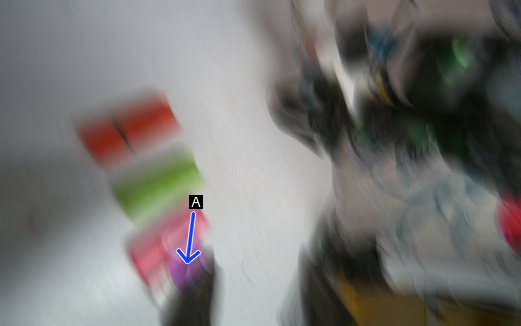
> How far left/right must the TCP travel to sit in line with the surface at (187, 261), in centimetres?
Left by 5.8 cm
